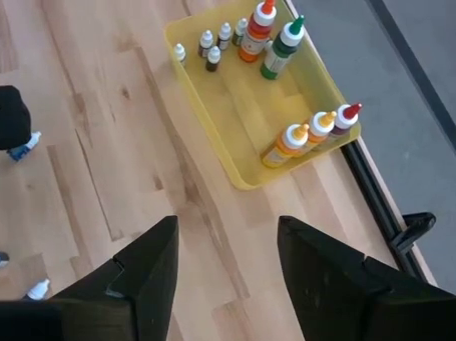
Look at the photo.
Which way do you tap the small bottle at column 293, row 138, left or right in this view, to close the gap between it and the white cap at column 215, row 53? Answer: left
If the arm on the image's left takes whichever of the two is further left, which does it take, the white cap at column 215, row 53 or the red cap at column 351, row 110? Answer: the white cap
